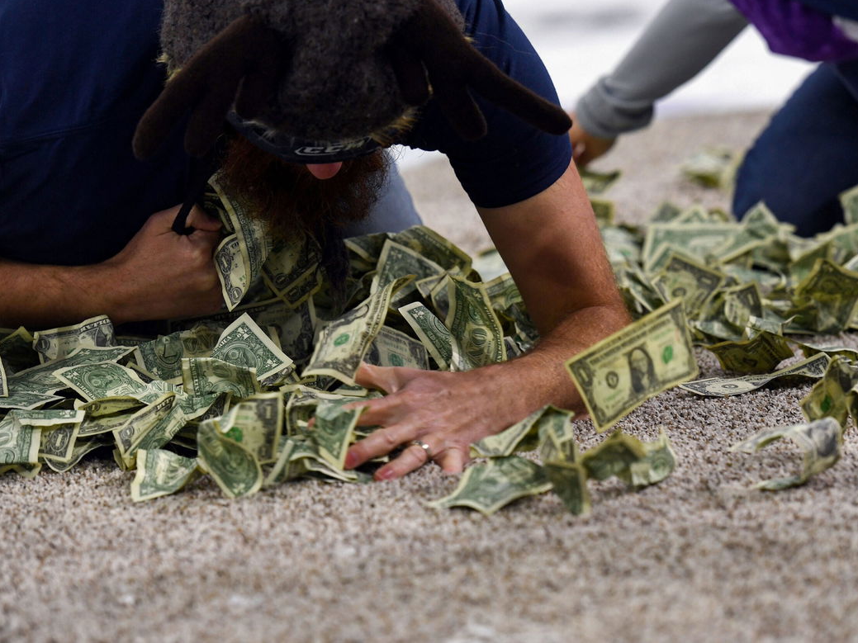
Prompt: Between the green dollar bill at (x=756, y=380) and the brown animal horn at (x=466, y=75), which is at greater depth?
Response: the green dollar bill

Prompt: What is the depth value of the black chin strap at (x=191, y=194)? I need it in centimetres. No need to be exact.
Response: 156 centimetres

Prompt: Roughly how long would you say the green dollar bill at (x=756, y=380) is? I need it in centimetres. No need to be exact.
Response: 15 centimetres

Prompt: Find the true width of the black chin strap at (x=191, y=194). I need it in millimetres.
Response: 17 millimetres

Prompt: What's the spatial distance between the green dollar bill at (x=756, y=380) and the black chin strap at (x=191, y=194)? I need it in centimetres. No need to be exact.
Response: 58 centimetres

